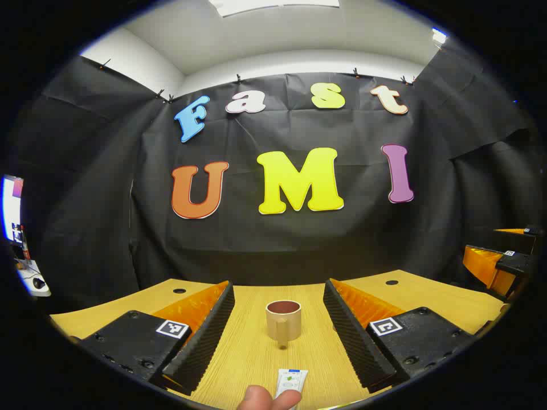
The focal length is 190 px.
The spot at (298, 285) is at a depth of 654 millimetres.
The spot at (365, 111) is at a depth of 788 millimetres.
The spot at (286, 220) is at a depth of 745 millimetres.
